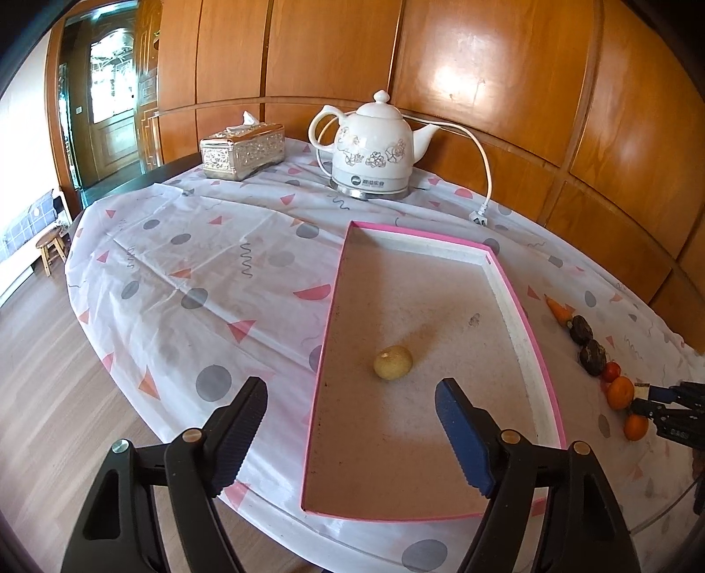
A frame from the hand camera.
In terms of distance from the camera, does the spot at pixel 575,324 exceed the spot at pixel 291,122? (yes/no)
No

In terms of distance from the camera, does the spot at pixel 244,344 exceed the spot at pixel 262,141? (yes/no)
No

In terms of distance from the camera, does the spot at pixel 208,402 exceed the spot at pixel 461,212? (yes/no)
No

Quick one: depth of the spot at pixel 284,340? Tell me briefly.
The range from the camera to the spot at pixel 284,340 is 22.5cm.

